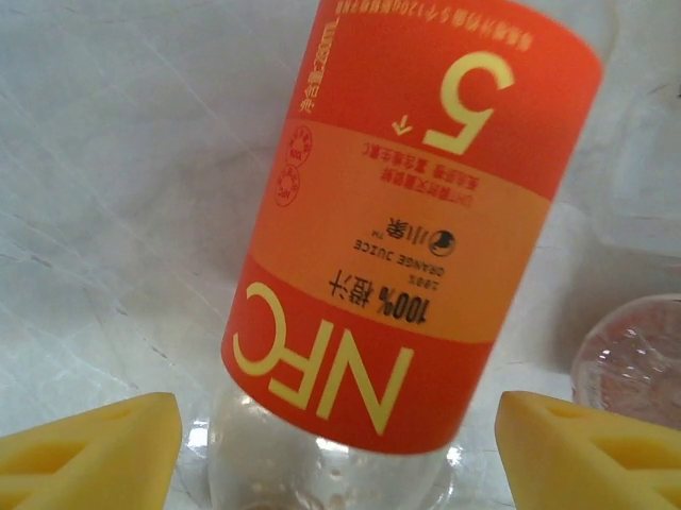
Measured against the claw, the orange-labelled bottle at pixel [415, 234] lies right.
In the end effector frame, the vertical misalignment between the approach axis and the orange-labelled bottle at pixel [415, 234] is 5 cm up.
